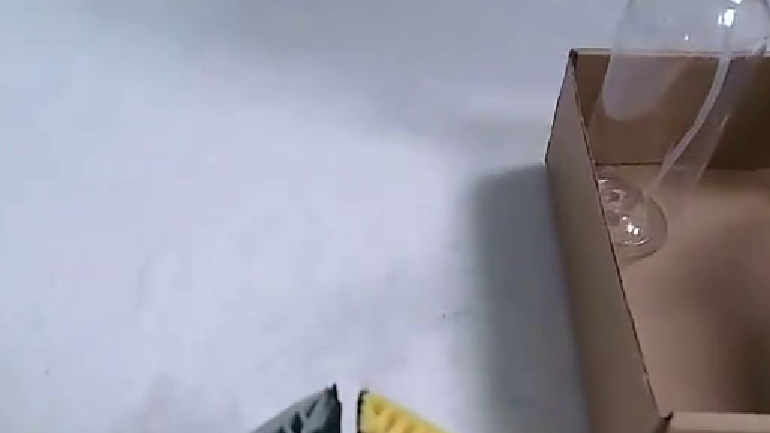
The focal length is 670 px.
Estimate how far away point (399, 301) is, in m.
0.248
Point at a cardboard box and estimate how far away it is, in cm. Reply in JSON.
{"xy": [722, 342], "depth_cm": 23.3}
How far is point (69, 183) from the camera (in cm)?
28.8
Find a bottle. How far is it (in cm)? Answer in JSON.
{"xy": [700, 14], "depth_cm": 19.4}
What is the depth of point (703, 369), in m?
0.227
